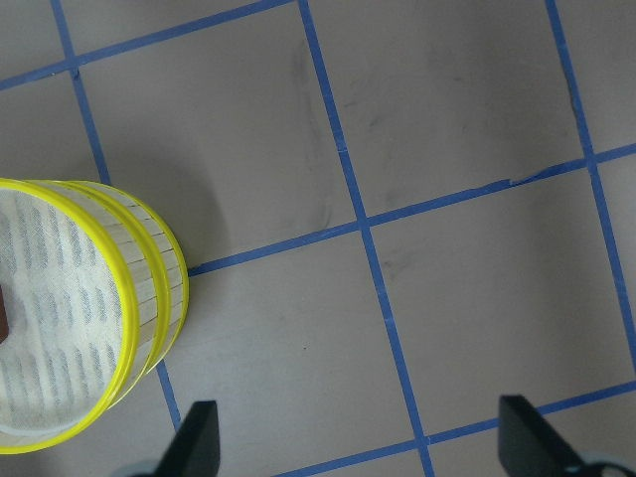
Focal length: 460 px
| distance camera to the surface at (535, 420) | 13cm |
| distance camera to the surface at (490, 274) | 47cm |
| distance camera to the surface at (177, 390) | 48cm |
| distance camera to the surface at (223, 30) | 46cm |
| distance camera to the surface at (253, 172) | 47cm |
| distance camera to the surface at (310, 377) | 48cm |
